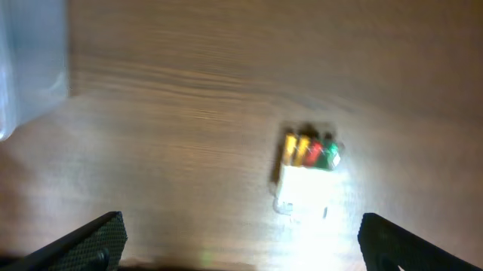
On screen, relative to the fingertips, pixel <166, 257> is lower.
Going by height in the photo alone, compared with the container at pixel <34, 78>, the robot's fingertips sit lower.
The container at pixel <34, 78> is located 33.8 cm from the end effector's fingertips.
